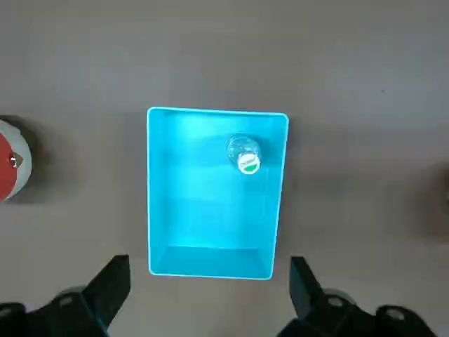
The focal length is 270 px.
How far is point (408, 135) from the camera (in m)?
0.57
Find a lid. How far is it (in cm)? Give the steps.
Pixel: (248, 161)
Endpoints: (238, 163), (259, 163)
Size in the image = 259 − 238 = 21 px
Actual size ≈ 3.2 cm
Depth = focal length × actual size ÷ size in the image = 270 × 3.2 ÷ 21 = 41.1 cm
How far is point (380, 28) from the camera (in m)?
0.52
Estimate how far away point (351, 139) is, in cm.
57.1
